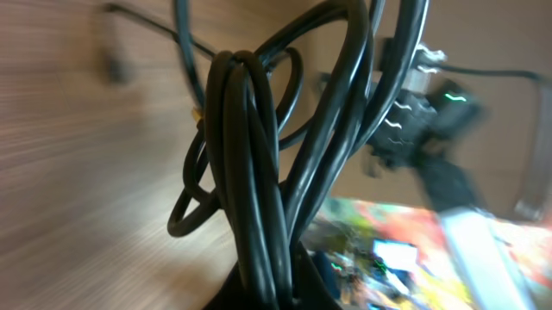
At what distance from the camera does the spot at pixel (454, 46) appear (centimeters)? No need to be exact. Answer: ~69 centimeters
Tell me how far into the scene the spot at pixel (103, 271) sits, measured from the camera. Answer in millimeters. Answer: ~290 millimeters
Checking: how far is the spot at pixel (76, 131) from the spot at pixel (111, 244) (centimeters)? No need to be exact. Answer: ~13 centimeters
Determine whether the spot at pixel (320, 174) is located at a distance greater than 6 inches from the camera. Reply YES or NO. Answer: NO
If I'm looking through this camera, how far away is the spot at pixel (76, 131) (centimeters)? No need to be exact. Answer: ~25 centimeters
